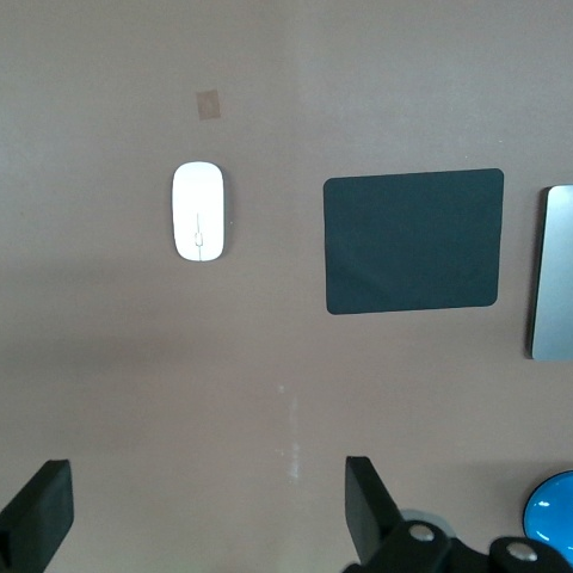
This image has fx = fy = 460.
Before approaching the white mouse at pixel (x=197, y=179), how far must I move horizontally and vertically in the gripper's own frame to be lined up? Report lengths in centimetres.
3.8 centimetres to the left, 15.7 centimetres up
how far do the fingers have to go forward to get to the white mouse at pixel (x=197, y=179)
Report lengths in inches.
Around 14.7 inches
